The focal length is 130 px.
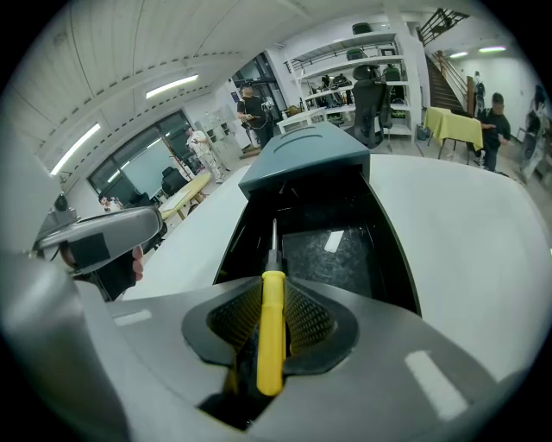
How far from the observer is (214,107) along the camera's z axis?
136.18 inches

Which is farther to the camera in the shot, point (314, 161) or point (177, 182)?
point (177, 182)

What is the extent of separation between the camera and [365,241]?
0.371ft

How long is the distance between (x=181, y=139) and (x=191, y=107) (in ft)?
3.666

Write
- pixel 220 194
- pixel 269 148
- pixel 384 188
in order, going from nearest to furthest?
pixel 384 188 < pixel 269 148 < pixel 220 194

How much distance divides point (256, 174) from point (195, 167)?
468.6 cm

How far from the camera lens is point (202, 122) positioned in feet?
10.180

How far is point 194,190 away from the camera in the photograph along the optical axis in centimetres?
88.8

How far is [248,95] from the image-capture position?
1696mm

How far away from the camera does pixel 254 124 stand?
2010 millimetres

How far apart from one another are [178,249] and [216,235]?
107 mm

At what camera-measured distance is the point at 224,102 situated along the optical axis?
11.844ft

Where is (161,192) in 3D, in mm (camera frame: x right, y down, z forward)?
(-3438, -709, 3179)

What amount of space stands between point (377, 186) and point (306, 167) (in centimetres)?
11.9

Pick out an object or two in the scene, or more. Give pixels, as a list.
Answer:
- open black drawer (332,245)

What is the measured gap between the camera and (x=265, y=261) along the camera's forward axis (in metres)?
0.148

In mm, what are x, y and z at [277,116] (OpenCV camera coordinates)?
(111, -5129, 5835)
